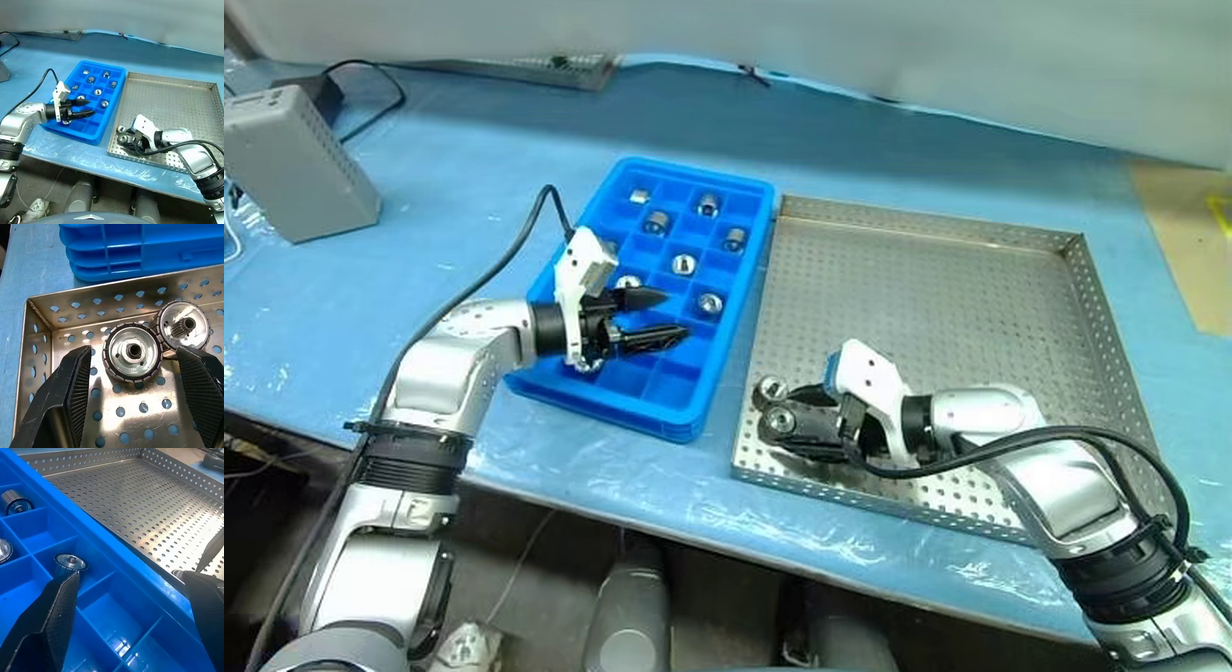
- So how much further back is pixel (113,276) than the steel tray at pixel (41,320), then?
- 2.1 cm
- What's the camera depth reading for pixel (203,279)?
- 12.1 cm
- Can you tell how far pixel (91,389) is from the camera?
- 12.4 cm
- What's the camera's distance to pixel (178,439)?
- 10.6 cm
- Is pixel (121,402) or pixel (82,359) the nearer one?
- pixel (82,359)
